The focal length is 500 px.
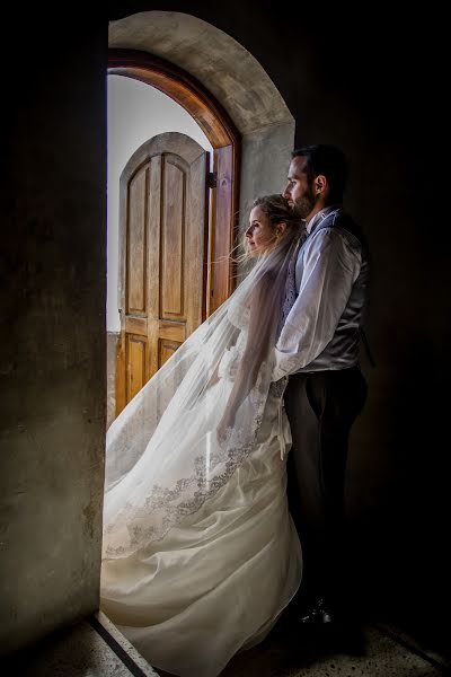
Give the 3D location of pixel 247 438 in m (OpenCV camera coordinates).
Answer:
(0.09, 0.39, 1.97)

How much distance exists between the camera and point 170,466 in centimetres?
195

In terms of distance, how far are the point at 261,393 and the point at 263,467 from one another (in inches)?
11.7

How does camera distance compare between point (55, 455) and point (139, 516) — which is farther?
point (139, 516)

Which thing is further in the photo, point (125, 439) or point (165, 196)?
point (165, 196)

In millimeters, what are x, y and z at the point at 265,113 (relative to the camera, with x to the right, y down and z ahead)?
(213, -1197, 2658)

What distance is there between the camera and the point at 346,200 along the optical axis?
107 inches

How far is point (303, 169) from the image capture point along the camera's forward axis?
2.08 meters

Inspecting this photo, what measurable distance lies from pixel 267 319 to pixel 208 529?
855mm

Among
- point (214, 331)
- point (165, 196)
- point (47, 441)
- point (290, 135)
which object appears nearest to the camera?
point (47, 441)

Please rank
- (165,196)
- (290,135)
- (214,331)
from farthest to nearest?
(165,196), (290,135), (214,331)

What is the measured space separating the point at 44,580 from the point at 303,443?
104 cm

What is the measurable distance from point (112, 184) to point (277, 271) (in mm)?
2793

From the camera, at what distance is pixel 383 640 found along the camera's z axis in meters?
2.05

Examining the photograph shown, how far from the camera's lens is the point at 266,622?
190cm

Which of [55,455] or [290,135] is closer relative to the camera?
[55,455]

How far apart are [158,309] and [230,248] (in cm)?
77

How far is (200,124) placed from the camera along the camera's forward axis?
2.89 metres

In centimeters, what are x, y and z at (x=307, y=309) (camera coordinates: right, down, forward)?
(30, -11, 185)

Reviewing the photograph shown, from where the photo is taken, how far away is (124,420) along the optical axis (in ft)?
6.97

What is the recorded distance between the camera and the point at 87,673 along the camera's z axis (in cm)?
142

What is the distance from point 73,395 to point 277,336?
0.88 meters

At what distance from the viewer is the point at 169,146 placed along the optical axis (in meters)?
3.24
